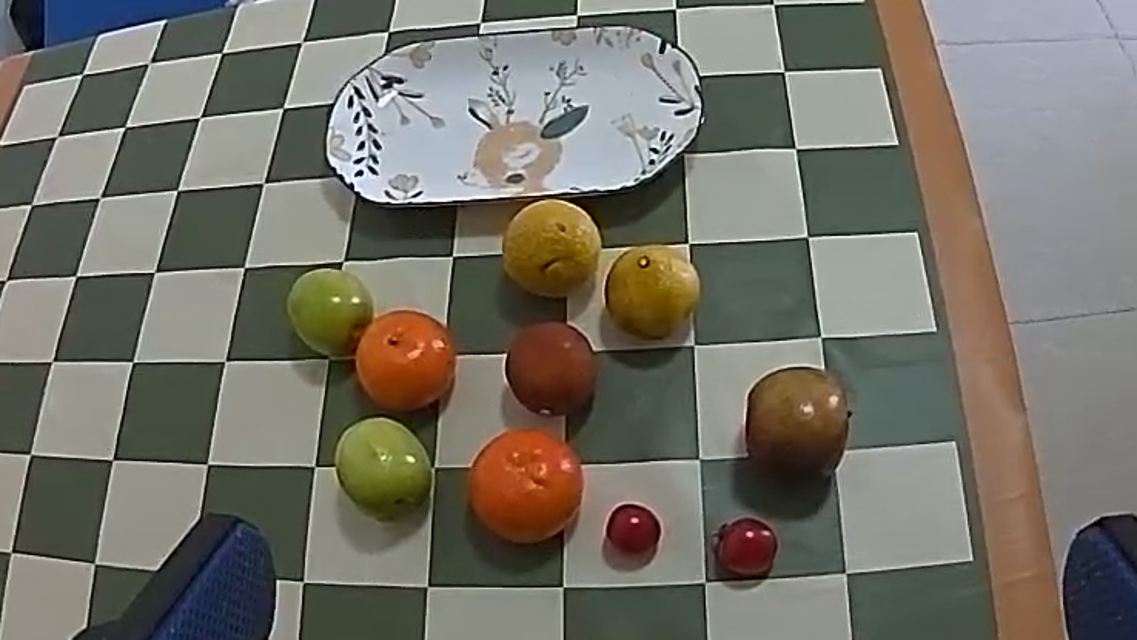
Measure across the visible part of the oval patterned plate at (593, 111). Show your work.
Real size ~ 27.8 cm
Edges: (327, 128), (700, 103)
Size in the image = sqrt((700 - 327)**2 + (128 - 103)**2) = 374 px
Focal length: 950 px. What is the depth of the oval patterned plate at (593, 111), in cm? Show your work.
Depth = focal length * real size / size in the image = 950 * 27.8 / 374 = 70.6 cm
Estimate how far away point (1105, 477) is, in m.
1.237
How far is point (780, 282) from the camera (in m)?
0.612
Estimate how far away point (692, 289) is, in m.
0.572
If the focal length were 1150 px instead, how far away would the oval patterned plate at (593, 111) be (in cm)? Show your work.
Depth = focal length * real size / size in the image = 1150 * 27.8 / 374 = 85.5 cm
